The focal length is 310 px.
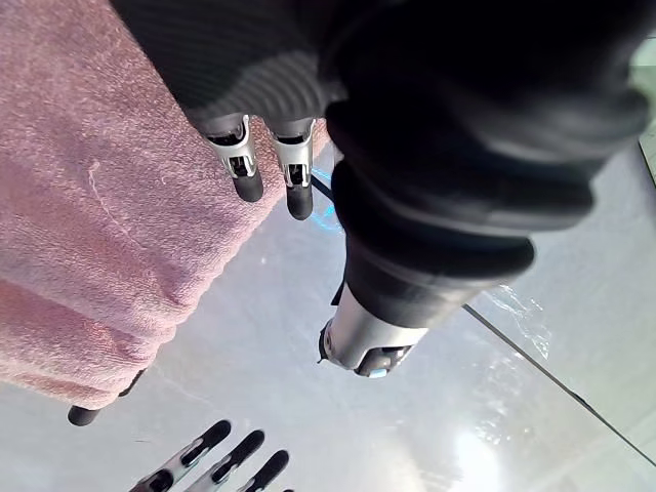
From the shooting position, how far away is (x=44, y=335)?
0.171 metres

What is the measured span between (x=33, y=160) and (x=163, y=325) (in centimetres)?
10.2

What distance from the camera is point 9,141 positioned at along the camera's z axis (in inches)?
5.19

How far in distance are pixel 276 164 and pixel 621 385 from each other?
21.99 inches

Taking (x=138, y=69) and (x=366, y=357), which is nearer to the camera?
(x=366, y=357)

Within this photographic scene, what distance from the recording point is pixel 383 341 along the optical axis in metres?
0.086

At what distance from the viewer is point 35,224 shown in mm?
151

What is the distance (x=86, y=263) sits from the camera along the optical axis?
0.531 ft

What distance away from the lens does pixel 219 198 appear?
0.518 ft

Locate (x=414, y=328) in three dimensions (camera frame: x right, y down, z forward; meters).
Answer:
(0.019, 0.017, 0.075)

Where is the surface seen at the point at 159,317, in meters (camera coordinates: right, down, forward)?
(-0.102, 0.035, 0.180)

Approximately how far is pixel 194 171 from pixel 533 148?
148mm

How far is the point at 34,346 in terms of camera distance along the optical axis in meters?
0.171

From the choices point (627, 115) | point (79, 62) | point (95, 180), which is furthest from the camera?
point (95, 180)

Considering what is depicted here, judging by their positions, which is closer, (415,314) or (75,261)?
(415,314)

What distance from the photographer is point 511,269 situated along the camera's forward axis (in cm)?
5.9

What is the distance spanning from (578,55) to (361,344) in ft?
0.262

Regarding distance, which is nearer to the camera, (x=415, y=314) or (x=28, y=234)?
(x=415, y=314)

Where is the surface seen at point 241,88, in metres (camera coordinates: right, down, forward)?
(-0.022, -0.039, 0.071)

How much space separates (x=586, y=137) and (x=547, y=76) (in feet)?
0.037

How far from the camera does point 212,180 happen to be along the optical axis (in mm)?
155

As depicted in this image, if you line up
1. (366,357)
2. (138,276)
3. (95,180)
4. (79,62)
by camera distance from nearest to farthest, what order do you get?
(366,357) → (79,62) → (95,180) → (138,276)

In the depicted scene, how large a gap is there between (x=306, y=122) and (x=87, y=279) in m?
0.146
